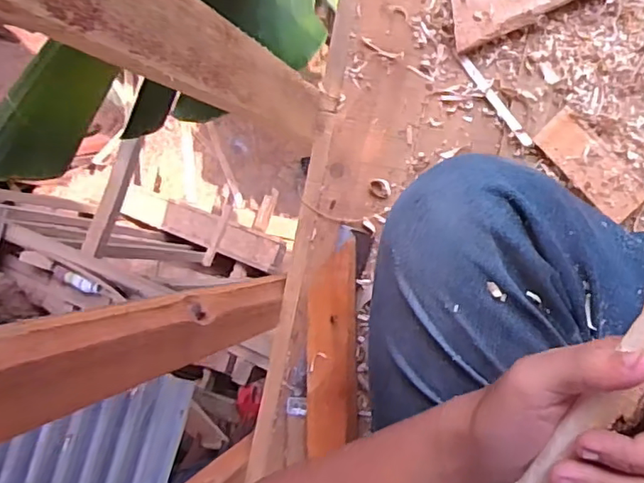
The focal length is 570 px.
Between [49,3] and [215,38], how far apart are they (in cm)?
13.6

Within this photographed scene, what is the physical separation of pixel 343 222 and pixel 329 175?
1.98 inches

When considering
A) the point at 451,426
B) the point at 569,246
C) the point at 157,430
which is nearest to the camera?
the point at 451,426

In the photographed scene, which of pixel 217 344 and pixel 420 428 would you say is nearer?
pixel 420 428

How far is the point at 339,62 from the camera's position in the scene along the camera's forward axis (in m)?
0.591

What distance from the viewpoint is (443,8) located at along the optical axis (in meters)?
0.555

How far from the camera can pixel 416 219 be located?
0.326m

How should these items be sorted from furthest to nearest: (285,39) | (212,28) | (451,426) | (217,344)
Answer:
(285,39), (217,344), (212,28), (451,426)

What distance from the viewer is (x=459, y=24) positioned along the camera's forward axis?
53.9 centimetres

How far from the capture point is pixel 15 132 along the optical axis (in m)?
0.697

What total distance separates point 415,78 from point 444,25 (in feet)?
0.189

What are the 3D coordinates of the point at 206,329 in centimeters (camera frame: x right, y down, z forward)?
(-8.6, 7.0, 47.3)

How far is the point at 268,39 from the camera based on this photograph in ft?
3.965

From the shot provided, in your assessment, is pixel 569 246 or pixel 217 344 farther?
pixel 217 344

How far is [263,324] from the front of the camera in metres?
0.598

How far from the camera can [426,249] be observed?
12.63 inches

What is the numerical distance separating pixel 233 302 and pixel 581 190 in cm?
34.1

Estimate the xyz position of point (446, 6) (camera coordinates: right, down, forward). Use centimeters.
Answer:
(12.6, -23.1, 55.5)

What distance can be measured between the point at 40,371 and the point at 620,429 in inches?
11.10

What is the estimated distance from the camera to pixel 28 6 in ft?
0.877

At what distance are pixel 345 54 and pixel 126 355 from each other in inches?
14.26

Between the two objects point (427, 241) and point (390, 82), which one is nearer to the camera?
point (427, 241)

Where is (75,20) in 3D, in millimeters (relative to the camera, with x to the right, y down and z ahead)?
(-108, -100, 291)
